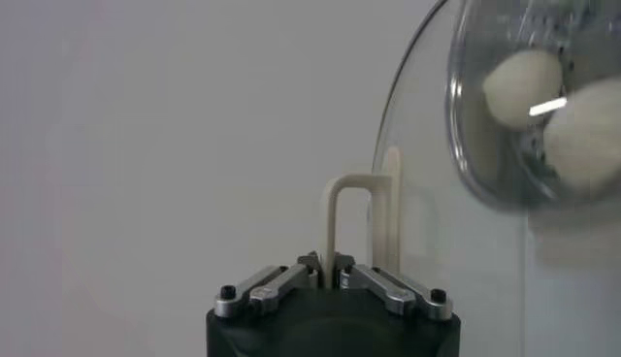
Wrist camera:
From the look of it, point 314,170 is 532 millimetres from the camera.
In this image, the depth of point 262,127 is roughly 555 millimetres.
The range from the camera to point 316,198 is 525 millimetres.
The distance from the camera to point 373,86 is 557 millimetres.
The distance between the lens and point 387,44 is 570 millimetres.
The real-world distance between point 373,86 and point 387,44 is approximately 87 millimetres.
The z-distance from the camera to point 248,204 is 527 millimetres.
